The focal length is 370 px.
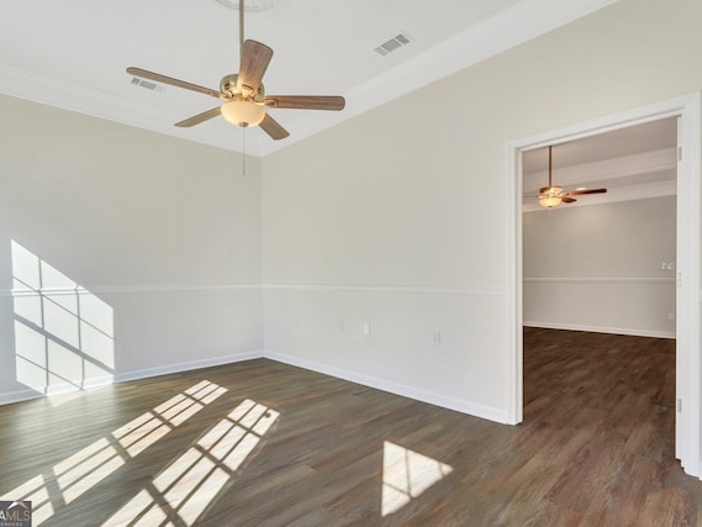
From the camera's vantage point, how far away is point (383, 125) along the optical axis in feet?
12.1

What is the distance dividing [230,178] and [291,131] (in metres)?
1.05

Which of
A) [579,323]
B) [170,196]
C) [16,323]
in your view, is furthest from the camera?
[579,323]

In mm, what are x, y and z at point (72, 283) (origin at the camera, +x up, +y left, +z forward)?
(-200, 2821, 3698)

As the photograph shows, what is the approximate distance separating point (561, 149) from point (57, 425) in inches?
249

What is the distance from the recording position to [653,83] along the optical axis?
2206 mm

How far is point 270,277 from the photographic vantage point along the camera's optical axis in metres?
5.09

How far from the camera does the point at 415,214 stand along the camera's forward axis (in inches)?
134

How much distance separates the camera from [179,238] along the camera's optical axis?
444cm

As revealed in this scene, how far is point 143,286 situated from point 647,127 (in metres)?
6.05

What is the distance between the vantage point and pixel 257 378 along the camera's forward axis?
4.10 m

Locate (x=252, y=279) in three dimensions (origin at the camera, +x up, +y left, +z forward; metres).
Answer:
(-0.22, 1.38, 5.12)

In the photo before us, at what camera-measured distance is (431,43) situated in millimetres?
3026

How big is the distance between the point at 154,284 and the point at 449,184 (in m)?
3.43

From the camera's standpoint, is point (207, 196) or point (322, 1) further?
point (207, 196)

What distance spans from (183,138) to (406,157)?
2.80 m

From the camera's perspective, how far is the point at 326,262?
431cm

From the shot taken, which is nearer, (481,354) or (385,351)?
(481,354)

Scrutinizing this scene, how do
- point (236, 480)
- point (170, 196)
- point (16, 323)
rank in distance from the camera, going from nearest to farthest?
point (236, 480) < point (16, 323) < point (170, 196)

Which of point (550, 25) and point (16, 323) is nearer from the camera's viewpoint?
point (550, 25)

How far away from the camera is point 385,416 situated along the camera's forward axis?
118 inches

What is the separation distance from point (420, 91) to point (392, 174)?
766 mm

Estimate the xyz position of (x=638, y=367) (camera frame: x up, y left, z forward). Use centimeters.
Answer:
(-121, -335, 432)
